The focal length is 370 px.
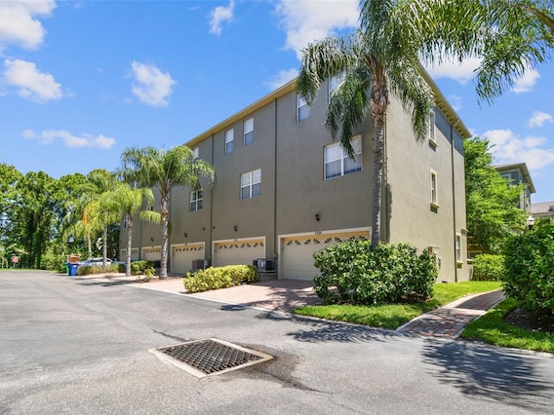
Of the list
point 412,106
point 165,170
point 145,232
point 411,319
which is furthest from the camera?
point 145,232

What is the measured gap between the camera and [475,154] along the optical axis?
2892cm

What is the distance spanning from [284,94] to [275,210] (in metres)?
6.34

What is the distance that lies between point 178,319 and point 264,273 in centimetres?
929

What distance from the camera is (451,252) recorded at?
69.2 ft

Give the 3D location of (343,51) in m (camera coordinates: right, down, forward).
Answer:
(2.30, -5.41, 12.76)

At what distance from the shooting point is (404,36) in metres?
9.69

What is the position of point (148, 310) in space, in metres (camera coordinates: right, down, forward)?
(-3.80, 3.05, 10.82)

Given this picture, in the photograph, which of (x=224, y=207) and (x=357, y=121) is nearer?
(x=357, y=121)

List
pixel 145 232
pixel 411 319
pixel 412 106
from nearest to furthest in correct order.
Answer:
pixel 411 319 → pixel 412 106 → pixel 145 232

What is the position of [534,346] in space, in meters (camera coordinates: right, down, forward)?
(4.57, 2.47, 6.64)

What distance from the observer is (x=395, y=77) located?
1239cm

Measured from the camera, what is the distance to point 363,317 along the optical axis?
921 cm

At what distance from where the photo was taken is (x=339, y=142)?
54.6ft

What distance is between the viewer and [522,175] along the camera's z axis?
4426 centimetres

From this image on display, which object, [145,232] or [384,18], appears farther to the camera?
[145,232]

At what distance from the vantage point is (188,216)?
26.7 m

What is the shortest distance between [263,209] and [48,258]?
118ft

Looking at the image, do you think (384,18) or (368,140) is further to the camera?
(368,140)

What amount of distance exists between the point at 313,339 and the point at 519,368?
332 centimetres

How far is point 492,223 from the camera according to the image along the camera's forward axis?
25811 mm

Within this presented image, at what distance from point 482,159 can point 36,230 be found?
4829cm

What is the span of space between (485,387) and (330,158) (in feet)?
43.5
